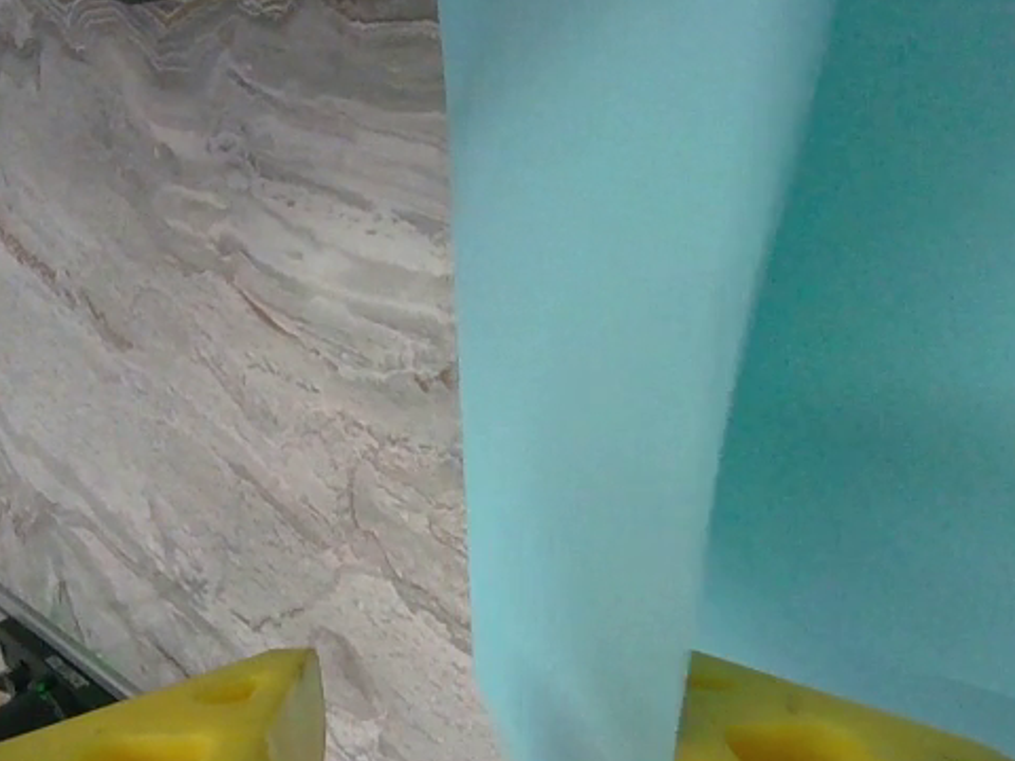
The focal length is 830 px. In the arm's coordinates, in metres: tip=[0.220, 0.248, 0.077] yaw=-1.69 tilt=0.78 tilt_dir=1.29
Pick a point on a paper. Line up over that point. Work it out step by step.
Paper: pixel (603, 286)
Spot straight below the gripper: (731, 492)
Gap right in the picture ≈ -0.025 m
Gap up in the picture ≈ 0.031 m
Picture right, in the arm's axes = (cos(yaw), sin(yaw)) = (cos(-1.69), sin(-1.69)) = (-0.119, -0.993)
Picture up, in the arm's axes = (-sin(yaw), cos(yaw)) = (0.993, -0.119)
Move = gap right * picture right + gap up * picture up = -0.025 * (-0.119, -0.993) + 0.031 * (0.993, -0.119) = (0.034, 0.021) m
Goal = tip + move = (0.220, 0.248) + (0.034, 0.021) = (0.254, 0.269) m
Distance to move = sqrt(0.034^2 + 0.021^2) = 0.040 m
Lined up before the move (within 0.02 m)? 0.040 >= 0.02, so no
